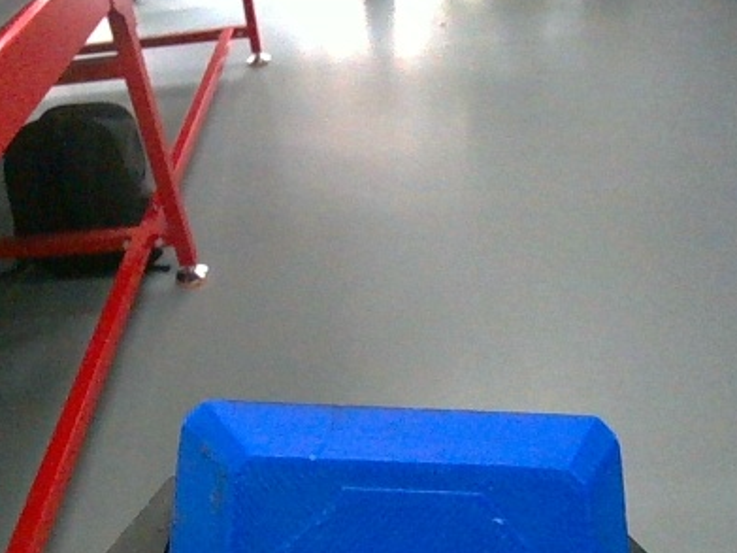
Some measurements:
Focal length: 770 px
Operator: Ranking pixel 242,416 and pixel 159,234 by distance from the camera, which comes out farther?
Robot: pixel 159,234
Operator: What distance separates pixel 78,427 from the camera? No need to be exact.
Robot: 4 ft
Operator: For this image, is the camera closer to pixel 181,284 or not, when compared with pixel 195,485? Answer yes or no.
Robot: no
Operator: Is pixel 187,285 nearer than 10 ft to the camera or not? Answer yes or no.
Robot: yes
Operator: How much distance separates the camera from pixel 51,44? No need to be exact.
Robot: 4 ft
